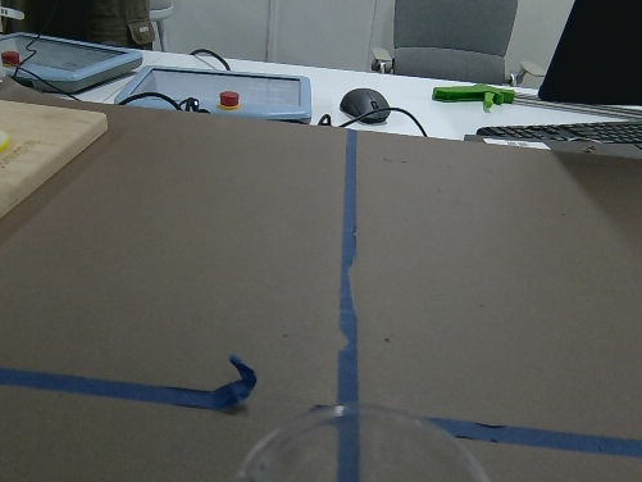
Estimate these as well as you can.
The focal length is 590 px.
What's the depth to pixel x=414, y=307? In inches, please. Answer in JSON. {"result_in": 14.1}
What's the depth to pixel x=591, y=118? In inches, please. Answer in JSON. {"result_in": 43.4}
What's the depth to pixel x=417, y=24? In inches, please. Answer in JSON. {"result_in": 85.1}
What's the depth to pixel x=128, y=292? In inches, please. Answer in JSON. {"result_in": 13.4}
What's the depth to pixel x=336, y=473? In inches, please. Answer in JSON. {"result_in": 9.3}
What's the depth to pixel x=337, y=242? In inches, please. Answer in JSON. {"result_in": 16.3}
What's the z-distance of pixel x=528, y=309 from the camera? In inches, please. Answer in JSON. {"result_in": 14.5}
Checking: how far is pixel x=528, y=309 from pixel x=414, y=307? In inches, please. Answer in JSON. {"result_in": 2.8}
